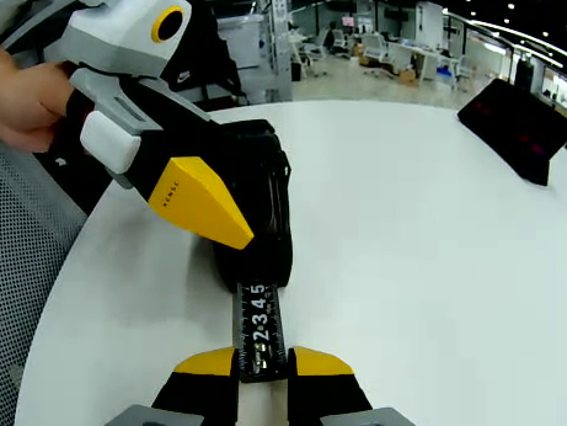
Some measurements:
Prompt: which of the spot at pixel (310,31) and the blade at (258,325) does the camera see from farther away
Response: the spot at pixel (310,31)

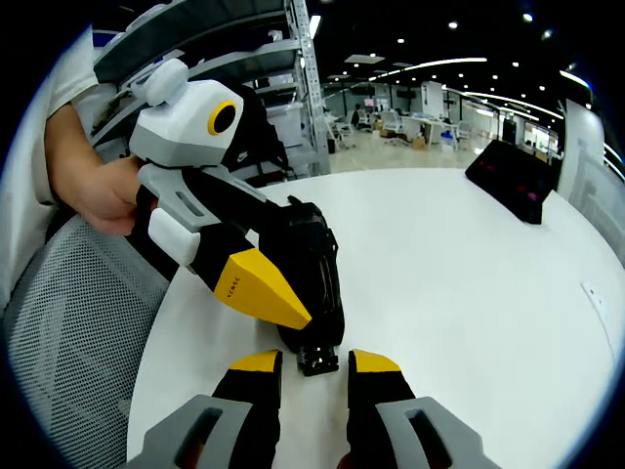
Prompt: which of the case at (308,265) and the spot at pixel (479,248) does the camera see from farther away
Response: the spot at pixel (479,248)

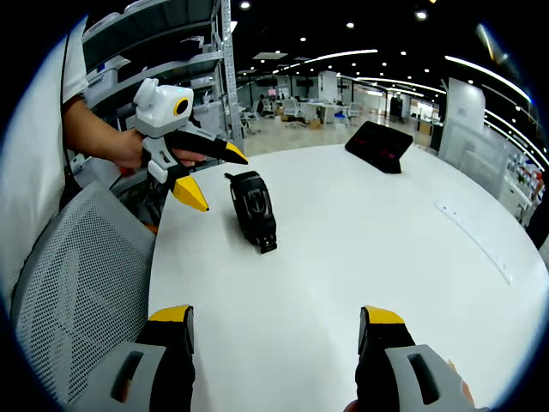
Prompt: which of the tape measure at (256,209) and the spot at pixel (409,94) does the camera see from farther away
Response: the spot at pixel (409,94)

